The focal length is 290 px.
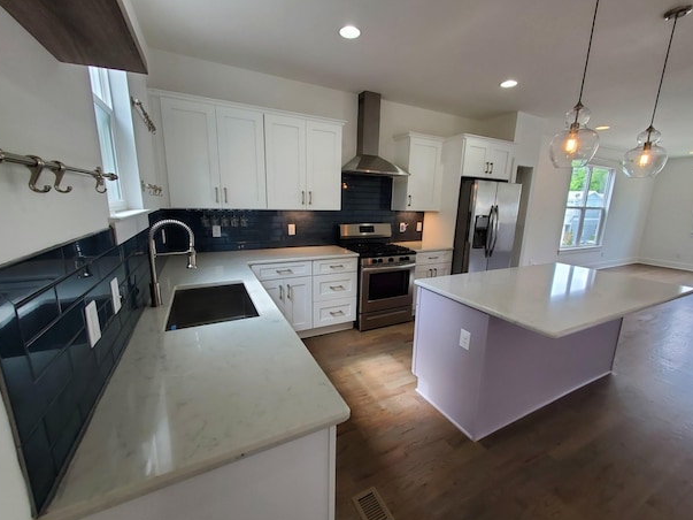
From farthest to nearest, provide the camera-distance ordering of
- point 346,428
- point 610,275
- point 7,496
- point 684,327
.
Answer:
1. point 684,327
2. point 610,275
3. point 346,428
4. point 7,496

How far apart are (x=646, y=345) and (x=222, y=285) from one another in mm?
4462

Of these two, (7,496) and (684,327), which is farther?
(684,327)

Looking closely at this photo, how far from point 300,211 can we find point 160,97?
1583 millimetres

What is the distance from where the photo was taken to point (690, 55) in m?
2.30

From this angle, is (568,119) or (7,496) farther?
(568,119)

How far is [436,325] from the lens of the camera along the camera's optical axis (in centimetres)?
211

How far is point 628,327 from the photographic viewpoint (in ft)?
12.0

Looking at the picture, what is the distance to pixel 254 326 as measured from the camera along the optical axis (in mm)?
1321

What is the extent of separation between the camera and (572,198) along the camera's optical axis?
595cm

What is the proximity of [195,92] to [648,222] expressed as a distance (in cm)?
1022

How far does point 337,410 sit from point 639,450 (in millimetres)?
2290

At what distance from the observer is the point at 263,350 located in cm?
112

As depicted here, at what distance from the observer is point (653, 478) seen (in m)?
1.64

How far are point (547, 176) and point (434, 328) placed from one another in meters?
4.45

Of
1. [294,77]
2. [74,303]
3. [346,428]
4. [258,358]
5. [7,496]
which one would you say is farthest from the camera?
[294,77]

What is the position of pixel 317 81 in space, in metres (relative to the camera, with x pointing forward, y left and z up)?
(3.07, 0.30, 1.92)

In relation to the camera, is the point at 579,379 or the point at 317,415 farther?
the point at 579,379

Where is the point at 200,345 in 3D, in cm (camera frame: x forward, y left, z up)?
(116, 58, -34)

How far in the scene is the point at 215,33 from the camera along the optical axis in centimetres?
225

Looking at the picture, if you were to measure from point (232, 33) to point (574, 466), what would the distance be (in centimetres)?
378

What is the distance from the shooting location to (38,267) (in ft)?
2.06

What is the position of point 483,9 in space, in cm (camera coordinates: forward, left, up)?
(184, -89, 162)
